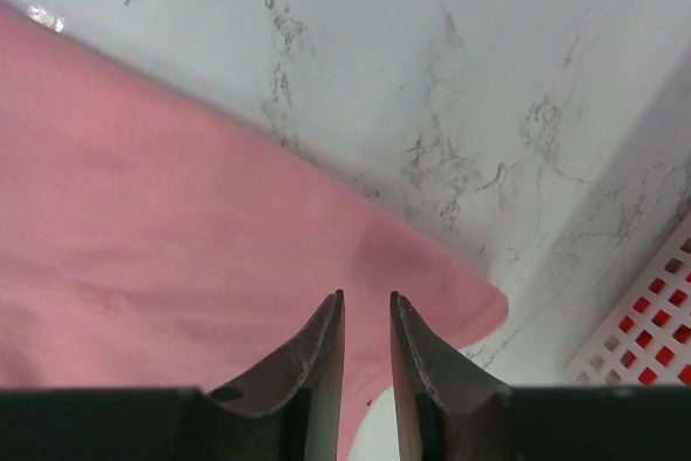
Input: Determine whether the pink cloth @ (x=169, y=245) is positioned to the right of the gripper in the frame.
(a) No
(b) Yes
Output: a
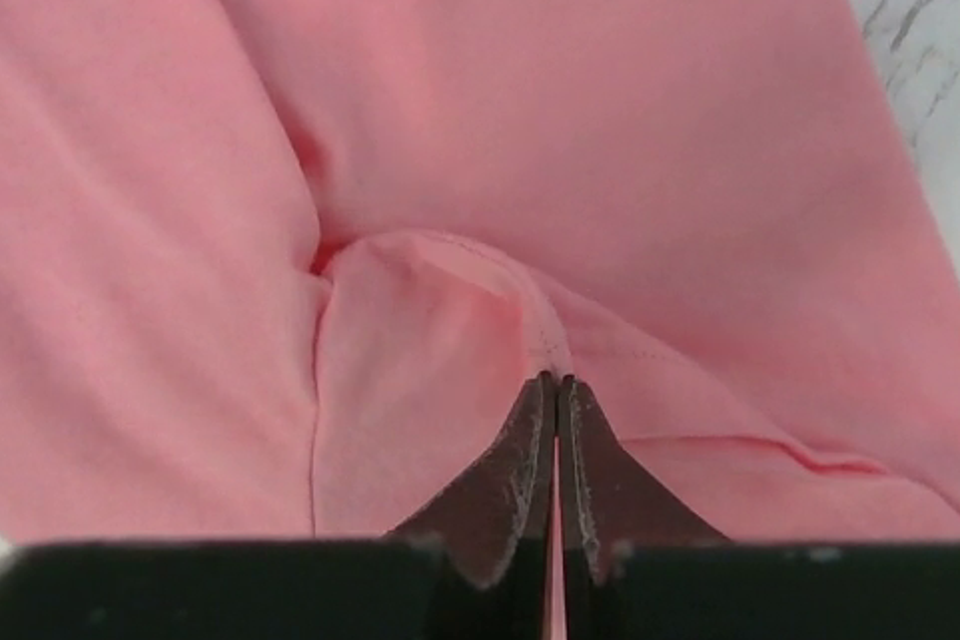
Input: Determine whether the pink cloth @ (x=346, y=122) is positioned to the right of the gripper in the frame.
(a) No
(b) Yes
Output: a
